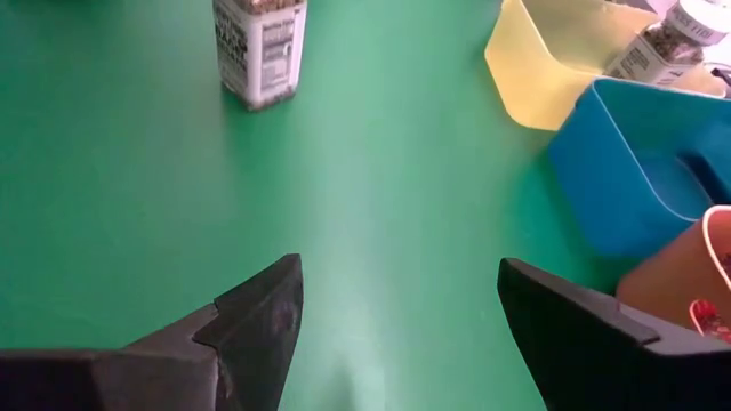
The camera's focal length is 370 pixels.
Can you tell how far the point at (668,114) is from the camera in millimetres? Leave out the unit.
318

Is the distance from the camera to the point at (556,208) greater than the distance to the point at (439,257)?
yes

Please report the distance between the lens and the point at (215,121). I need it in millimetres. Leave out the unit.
246

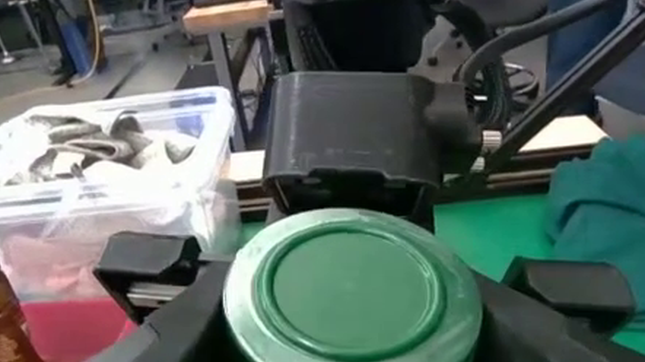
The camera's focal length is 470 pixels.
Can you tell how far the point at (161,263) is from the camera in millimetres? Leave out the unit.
158

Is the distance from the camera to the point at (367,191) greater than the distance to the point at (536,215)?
no

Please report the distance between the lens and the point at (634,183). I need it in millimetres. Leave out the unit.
517

